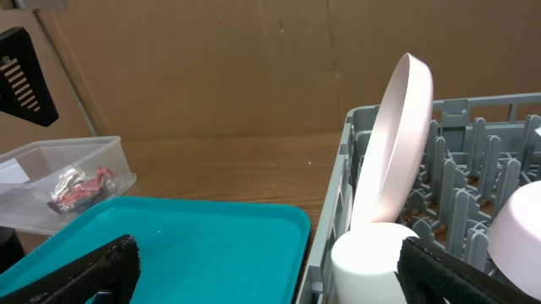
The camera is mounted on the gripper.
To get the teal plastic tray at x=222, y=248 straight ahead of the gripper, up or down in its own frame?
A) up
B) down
B)
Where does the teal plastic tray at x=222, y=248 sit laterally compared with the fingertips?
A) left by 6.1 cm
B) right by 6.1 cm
A)
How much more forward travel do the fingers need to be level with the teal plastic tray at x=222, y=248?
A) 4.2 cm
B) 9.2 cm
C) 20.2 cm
C)
